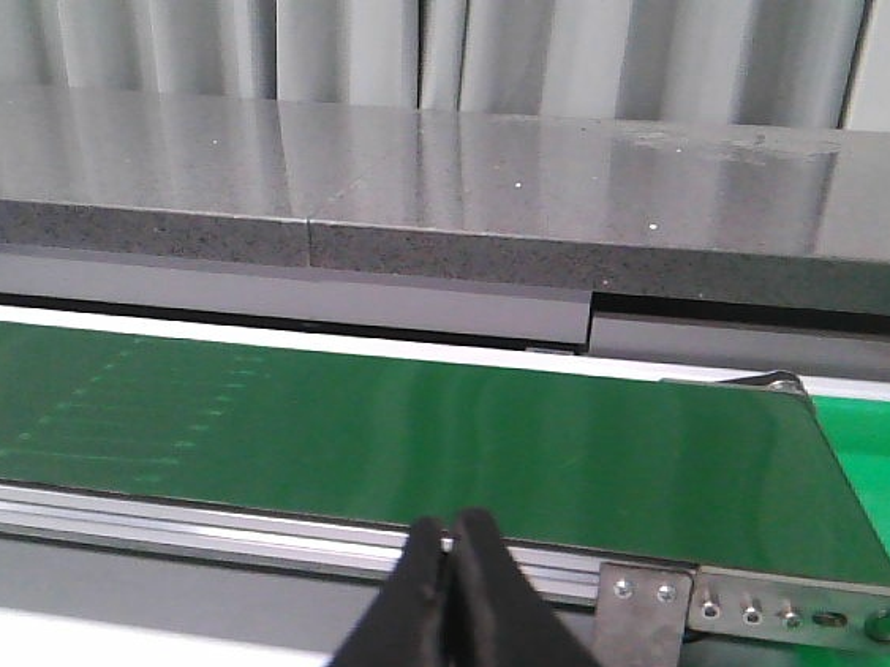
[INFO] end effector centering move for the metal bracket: right 0.071 meters, down 0.117 meters
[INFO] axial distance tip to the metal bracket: 0.147 meters
